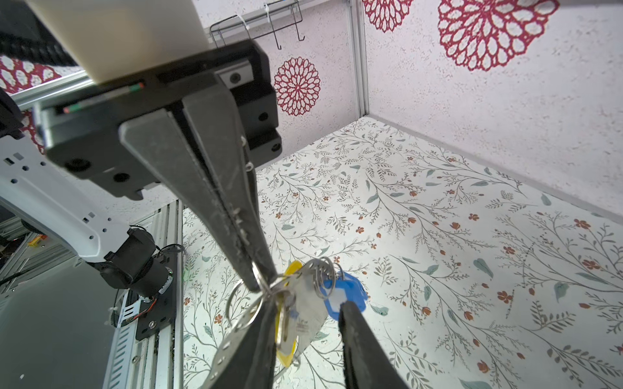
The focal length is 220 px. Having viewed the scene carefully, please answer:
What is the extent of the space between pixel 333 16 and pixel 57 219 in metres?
0.77

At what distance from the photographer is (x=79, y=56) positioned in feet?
0.27

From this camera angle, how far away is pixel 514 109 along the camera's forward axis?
17.43 inches

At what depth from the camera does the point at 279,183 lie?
648 mm

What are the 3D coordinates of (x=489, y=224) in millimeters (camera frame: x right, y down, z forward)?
(326, 61, 395)

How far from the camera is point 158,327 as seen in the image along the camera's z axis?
0.40m

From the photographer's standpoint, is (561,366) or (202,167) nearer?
(202,167)

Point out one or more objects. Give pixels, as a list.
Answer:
- keyring (228, 305)
- blue key tag (350, 289)

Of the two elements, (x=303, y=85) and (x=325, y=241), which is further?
(x=303, y=85)

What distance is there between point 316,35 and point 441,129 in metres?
0.46

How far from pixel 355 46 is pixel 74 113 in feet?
2.65

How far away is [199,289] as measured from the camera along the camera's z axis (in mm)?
453

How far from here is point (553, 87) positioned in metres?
0.38

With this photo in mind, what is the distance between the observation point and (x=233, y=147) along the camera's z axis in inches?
3.59

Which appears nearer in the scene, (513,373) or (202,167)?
(202,167)

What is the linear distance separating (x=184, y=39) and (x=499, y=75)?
57.8cm

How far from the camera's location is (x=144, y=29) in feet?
0.28

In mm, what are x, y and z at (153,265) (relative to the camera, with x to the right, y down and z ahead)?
(-314, 145, 438)
